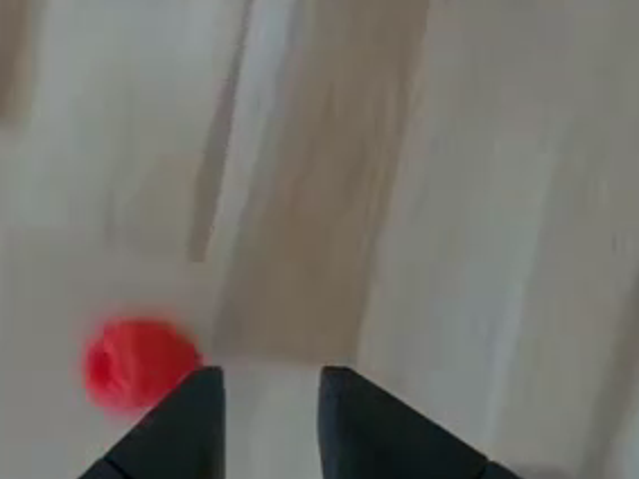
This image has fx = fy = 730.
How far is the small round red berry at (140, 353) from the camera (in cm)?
16.4
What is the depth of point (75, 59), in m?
0.164
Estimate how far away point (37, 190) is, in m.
0.166
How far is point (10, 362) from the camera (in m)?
0.169
